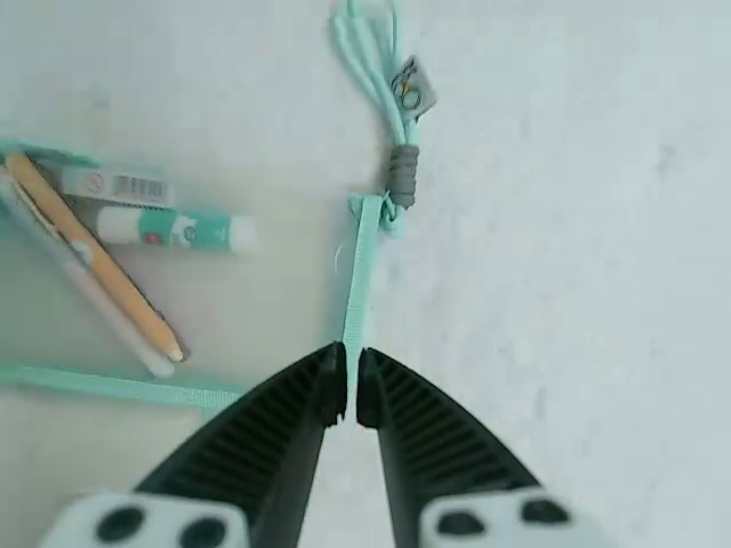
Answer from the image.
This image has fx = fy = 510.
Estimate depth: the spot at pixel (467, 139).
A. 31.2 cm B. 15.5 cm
A.
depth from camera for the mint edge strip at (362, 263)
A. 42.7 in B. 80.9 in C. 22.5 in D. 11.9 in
D.
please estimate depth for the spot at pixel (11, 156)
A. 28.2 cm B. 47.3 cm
A.
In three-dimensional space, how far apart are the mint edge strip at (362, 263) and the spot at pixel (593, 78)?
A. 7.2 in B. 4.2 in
A.
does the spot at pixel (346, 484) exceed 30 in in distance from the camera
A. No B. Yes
A.
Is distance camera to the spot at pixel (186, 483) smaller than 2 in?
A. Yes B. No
B.
